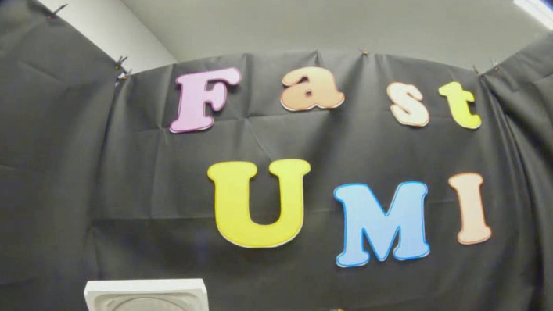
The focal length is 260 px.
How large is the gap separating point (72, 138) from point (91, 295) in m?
0.778

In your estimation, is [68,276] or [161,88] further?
[161,88]

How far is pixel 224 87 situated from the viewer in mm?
1060

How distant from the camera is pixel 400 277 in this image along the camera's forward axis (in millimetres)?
692

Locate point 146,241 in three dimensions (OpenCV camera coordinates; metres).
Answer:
(-0.495, 0.350, 0.797)

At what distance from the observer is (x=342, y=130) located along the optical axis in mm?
942

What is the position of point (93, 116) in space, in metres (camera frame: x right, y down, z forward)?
(-0.817, -0.250, 0.907)

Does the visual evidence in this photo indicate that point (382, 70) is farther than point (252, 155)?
Yes

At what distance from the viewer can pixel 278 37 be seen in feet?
8.033

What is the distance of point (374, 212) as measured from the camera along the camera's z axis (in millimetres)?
796

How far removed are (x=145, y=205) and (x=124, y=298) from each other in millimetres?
569

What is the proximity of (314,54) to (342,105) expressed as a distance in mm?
365

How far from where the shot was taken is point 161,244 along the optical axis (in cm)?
79.5

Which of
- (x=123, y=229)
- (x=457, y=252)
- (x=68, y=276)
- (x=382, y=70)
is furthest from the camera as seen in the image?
(x=382, y=70)

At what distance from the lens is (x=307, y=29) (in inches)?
90.79

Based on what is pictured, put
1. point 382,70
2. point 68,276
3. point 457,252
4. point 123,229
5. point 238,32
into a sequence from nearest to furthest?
1. point 68,276
2. point 457,252
3. point 123,229
4. point 382,70
5. point 238,32

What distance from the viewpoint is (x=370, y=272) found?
71.6cm

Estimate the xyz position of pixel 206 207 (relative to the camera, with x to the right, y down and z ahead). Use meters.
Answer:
(-0.254, 0.206, 0.851)

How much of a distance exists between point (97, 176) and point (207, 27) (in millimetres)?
2290

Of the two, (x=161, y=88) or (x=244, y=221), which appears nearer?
(x=244, y=221)

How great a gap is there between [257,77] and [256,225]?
2.386 feet

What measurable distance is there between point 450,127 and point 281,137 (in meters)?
0.750

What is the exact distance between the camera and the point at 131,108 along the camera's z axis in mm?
1043
